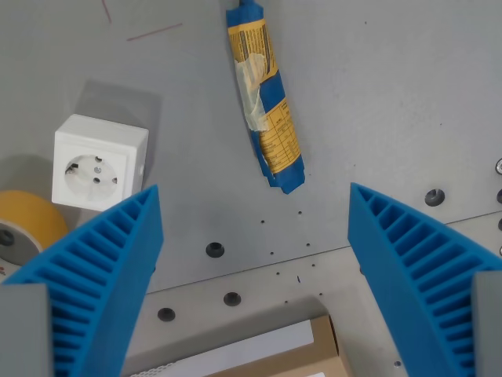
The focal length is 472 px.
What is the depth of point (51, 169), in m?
0.422
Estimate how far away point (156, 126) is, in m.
0.407
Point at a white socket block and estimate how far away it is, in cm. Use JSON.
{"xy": [98, 161], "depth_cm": 38.2}
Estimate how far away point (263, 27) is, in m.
0.343
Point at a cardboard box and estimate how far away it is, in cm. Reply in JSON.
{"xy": [267, 353], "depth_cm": 47.4}
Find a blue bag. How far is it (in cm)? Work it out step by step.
Position in the image: (267, 102)
Opposite edges: (242, 102), (284, 91)
Apparent size = √((284 - 242)² + (102 - 91)²) = 43 px
True size ≈ 3.6 cm
Distance from the camera = focal length · true size / apparent size = 472 · 3.6 / 43 = 39.5 cm
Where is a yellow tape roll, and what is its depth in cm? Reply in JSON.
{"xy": [24, 227], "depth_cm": 39.2}
